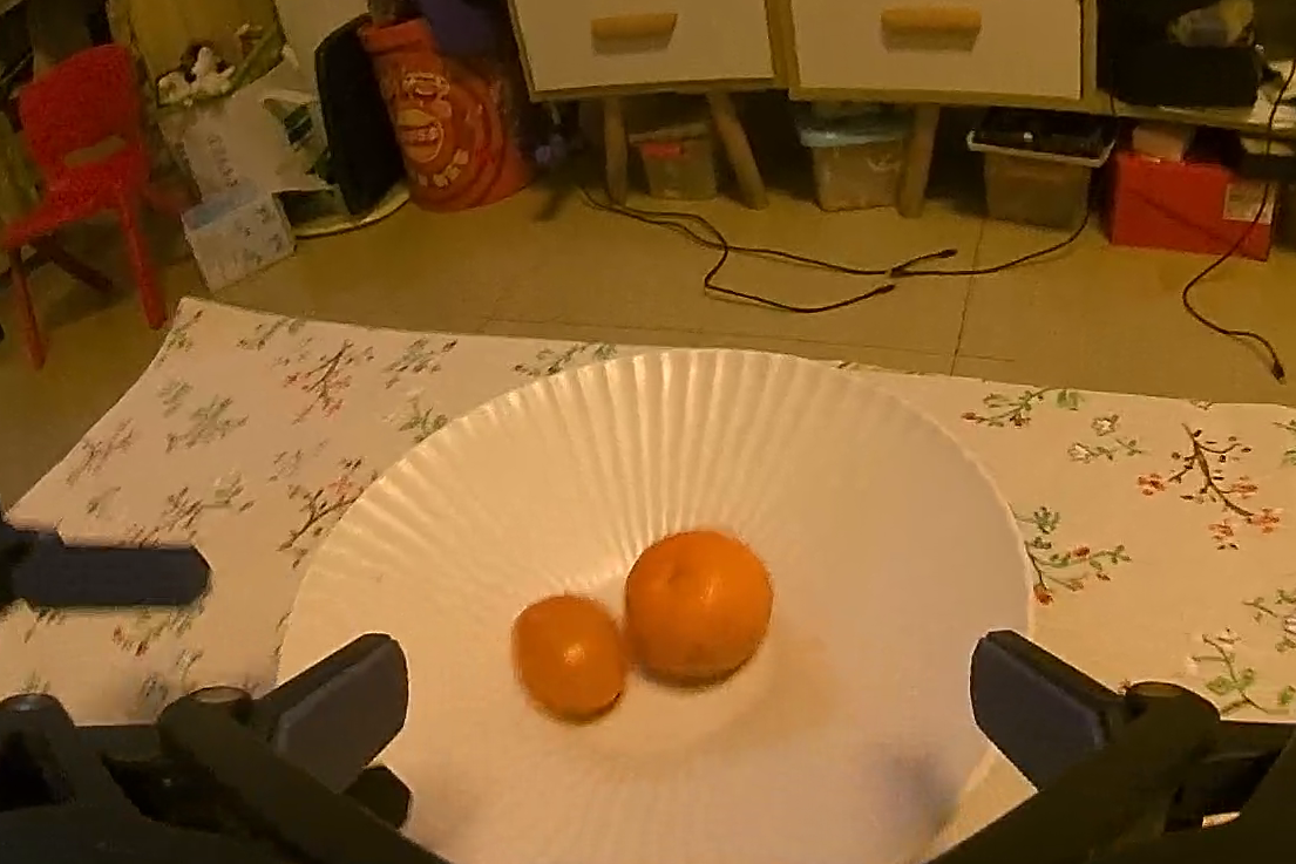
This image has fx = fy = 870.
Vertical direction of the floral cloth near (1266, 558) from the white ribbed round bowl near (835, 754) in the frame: up
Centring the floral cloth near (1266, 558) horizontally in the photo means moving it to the left.
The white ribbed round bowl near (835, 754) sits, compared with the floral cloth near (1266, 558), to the left in the photo.
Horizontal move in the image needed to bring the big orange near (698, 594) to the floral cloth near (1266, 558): right.
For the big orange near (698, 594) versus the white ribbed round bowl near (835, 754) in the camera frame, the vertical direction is up.
